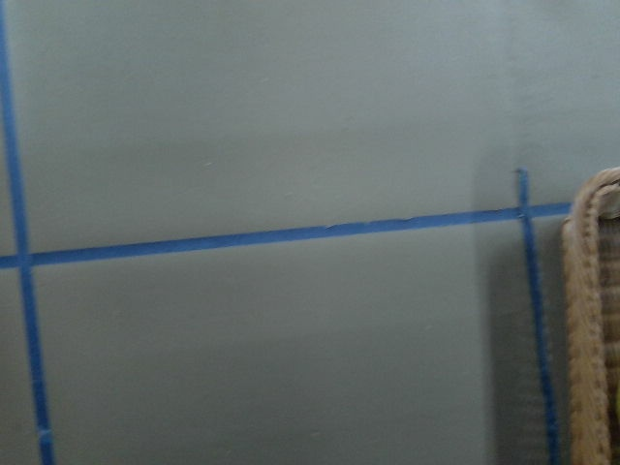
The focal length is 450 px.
The spot at pixel (264, 309) — depth? Tell me briefly. -> Seen from the camera, the spot at pixel (264, 309) lies at a depth of 35.6 centimetres.
How far away does the spot at pixel (577, 241) sit from the point where this was shot? Tell me briefly. -> Seen from the camera, the spot at pixel (577, 241) lies at a depth of 30.8 centimetres.
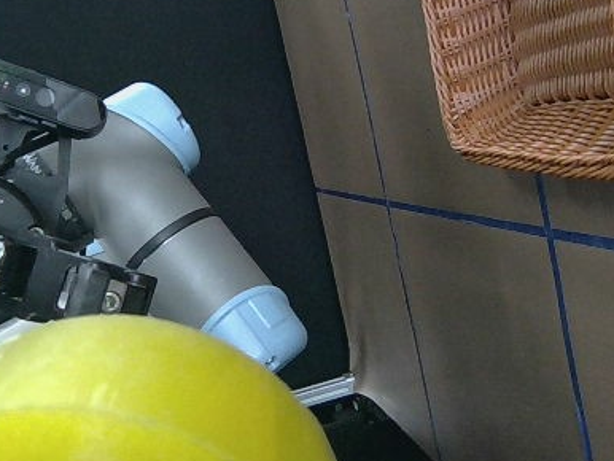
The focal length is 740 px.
The spot at pixel (595, 401) — depth? Tell me briefly. -> Seen from the camera, the spot at pixel (595, 401) lies at a depth of 65.0 centimetres.
How far away does the spot at pixel (43, 315) sit from the point where this was shot? Tell me briefly. -> Seen from the camera, the spot at pixel (43, 315) lies at a depth of 30.9 centimetres.
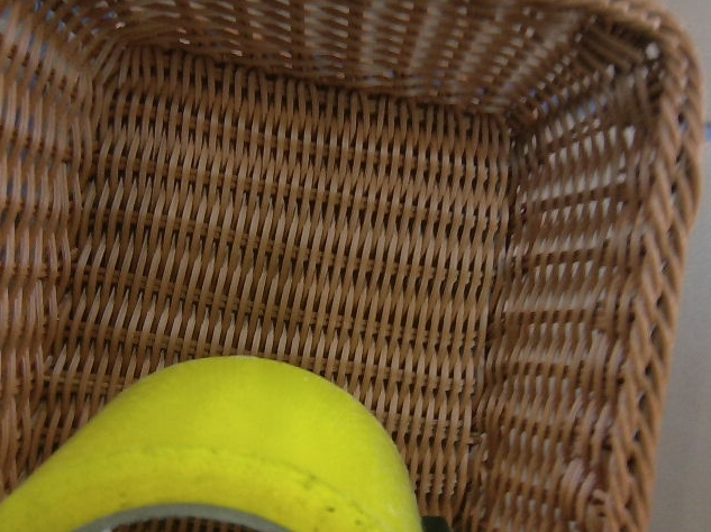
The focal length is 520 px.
The spot at pixel (625, 235) — depth? Tell me briefly. -> Seen from the camera, the spot at pixel (625, 235) lies at a depth of 18.2 centimetres.
How far away does the spot at pixel (682, 460) sit from the point where this was shot? Tell me briefly. -> Seen from the camera, the spot at pixel (682, 460) lies at a depth of 23.8 centimetres.
